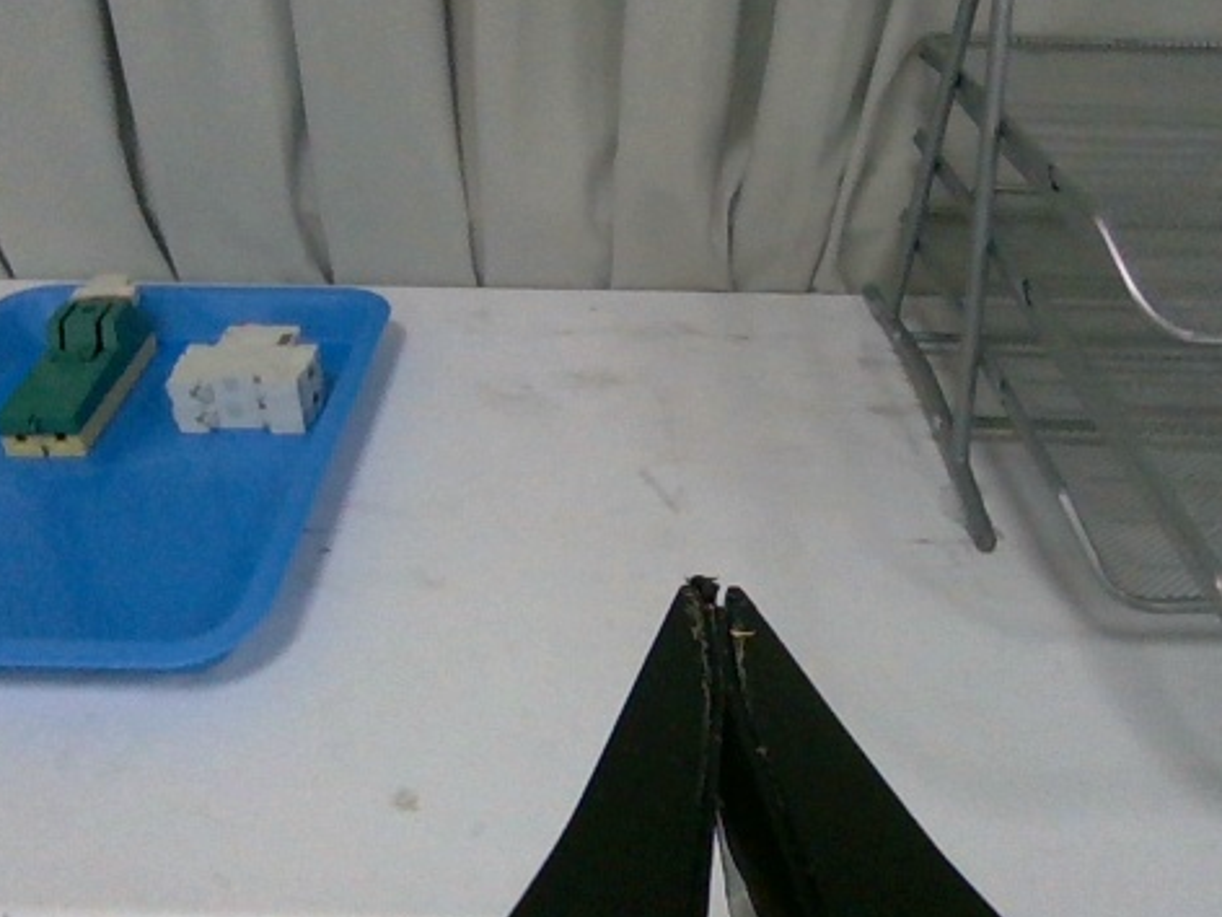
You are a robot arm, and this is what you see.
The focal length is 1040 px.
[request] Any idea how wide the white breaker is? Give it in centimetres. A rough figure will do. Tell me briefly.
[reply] The white breaker: about 8 cm.
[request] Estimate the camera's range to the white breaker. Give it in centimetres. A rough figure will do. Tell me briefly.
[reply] 58 cm.
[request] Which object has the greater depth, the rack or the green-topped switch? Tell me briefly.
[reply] My answer is the green-topped switch.
